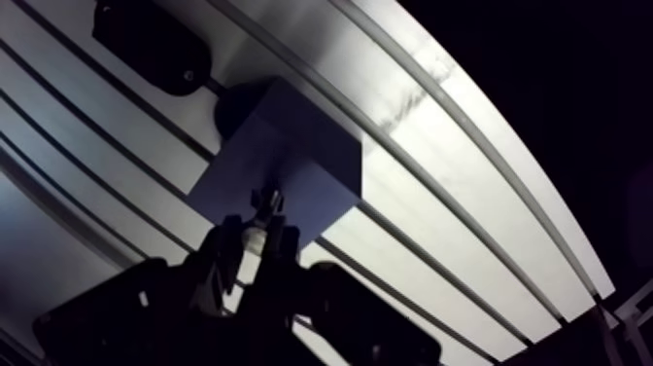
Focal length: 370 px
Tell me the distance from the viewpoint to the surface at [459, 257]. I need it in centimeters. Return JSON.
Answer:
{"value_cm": 30.5}
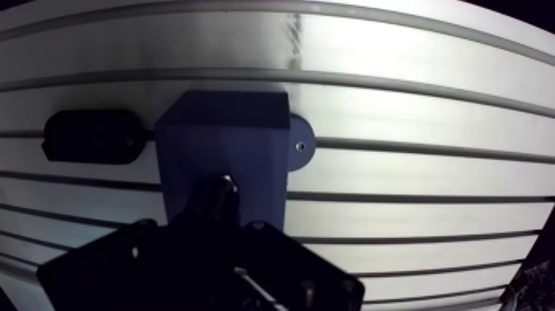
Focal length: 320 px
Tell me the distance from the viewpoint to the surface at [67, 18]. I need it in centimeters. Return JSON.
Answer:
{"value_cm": 19.6}
